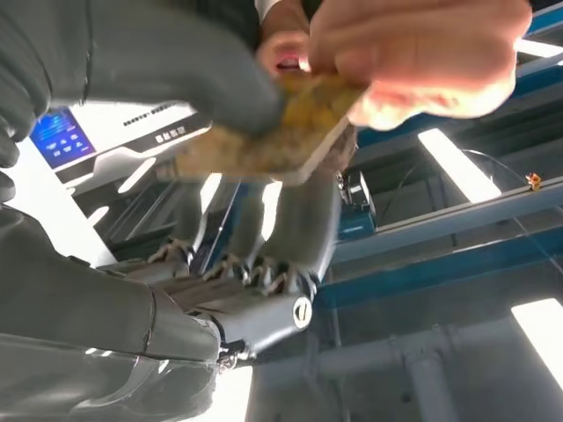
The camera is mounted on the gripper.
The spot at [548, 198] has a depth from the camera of 225 centimeters.
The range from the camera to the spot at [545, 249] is 218 centimeters.
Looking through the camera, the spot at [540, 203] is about 228 centimeters away.
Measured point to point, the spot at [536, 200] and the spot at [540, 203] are 3 centimeters apart.
